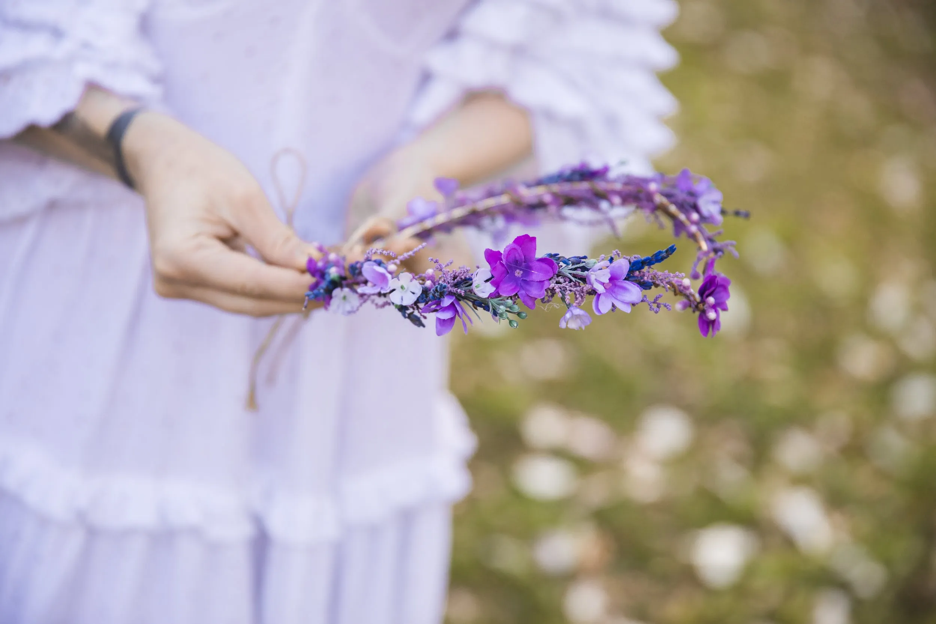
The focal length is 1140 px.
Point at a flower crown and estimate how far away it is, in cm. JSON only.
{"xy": [546, 268], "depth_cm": 48.9}
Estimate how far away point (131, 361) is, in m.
0.667
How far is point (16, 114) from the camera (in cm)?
61.1
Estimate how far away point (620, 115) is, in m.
0.730
